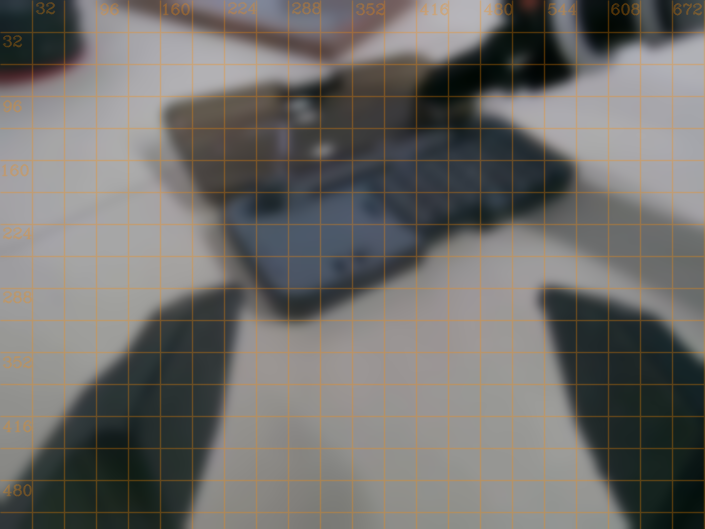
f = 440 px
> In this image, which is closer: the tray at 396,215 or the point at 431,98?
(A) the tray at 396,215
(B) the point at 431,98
A
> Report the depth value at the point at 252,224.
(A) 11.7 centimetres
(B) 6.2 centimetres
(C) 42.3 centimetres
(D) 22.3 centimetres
D
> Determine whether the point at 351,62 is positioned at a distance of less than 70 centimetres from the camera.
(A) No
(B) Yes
B
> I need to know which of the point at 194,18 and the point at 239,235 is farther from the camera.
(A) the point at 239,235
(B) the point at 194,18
B
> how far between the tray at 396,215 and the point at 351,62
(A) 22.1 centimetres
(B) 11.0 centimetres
A
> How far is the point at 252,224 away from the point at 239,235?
0.9 centimetres
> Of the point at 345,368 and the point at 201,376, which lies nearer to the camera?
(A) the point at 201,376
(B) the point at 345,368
A
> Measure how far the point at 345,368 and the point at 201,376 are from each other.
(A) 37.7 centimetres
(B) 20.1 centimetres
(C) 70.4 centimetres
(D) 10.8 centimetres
D
